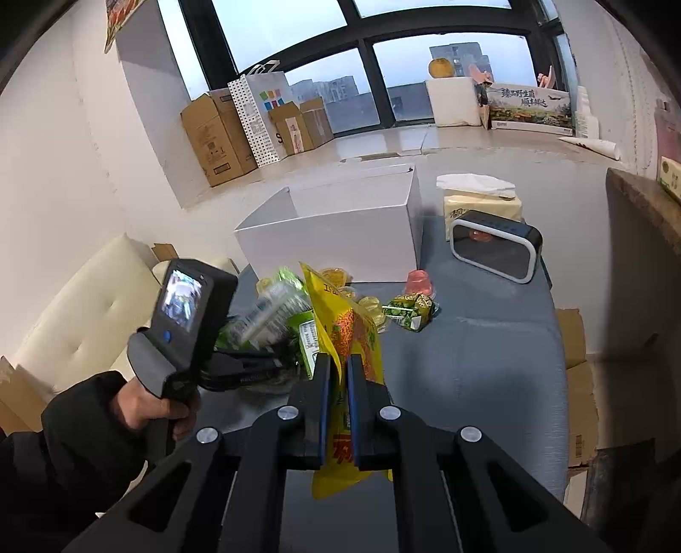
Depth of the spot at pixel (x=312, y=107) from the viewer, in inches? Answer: Maybe 34in.
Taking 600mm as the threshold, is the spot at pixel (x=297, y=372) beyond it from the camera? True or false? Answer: false
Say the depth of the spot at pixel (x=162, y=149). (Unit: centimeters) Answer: Roughly 74cm from the viewpoint.
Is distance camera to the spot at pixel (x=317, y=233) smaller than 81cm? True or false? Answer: true
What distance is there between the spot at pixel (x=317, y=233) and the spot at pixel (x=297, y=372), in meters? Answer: My estimate is 0.19m.
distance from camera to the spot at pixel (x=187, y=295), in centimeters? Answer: Approximately 19cm.
